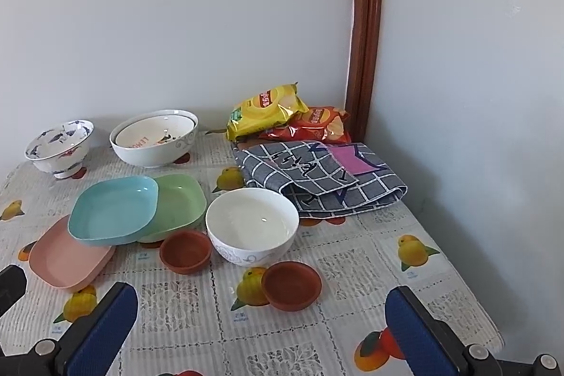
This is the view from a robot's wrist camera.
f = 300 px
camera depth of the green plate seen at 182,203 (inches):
19.4
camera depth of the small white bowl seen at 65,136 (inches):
23.8
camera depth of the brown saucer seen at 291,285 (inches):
13.7
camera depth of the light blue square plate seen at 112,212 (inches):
16.5
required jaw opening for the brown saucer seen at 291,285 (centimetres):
7.1
